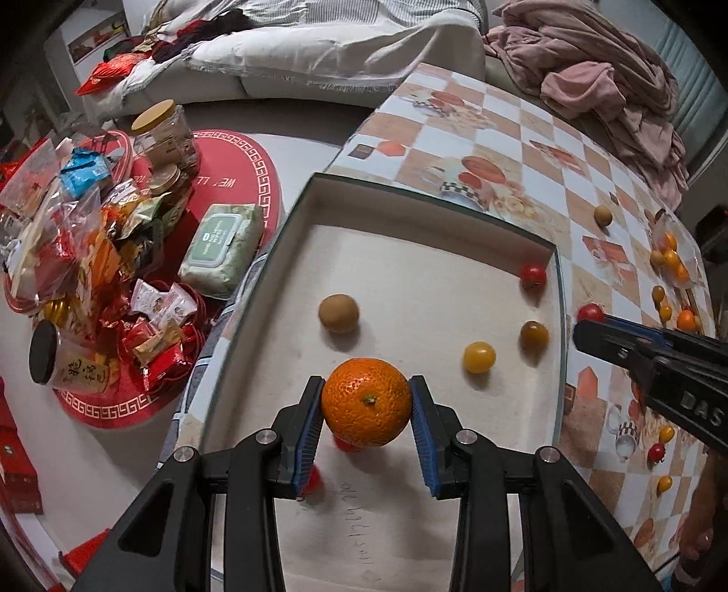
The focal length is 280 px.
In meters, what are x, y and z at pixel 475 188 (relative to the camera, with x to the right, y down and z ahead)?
(0.110, -0.123, 0.250)

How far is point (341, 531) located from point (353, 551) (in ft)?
0.059

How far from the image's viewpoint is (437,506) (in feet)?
0.478

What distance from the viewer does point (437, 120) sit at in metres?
0.294

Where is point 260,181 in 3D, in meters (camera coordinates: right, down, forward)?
(-0.211, -0.258, 0.490)

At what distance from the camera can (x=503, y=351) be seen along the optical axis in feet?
0.619

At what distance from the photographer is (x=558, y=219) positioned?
0.247m

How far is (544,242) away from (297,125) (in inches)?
50.80

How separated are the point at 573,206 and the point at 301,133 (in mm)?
1176

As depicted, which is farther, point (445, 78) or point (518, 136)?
point (445, 78)

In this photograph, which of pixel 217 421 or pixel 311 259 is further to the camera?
pixel 311 259

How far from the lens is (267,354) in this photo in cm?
17.7

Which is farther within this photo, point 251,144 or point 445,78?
point 251,144

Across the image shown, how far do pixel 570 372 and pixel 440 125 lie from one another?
315mm

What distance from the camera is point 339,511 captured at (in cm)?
14.2

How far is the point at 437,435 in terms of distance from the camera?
0.253 feet

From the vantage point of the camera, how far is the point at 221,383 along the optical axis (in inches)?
5.53

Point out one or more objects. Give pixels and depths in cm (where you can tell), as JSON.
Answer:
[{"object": "tray", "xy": [423, 199], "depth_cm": 19.7}, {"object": "mandarin", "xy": [366, 401], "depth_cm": 9.7}, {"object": "sofa", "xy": [319, 59]}]
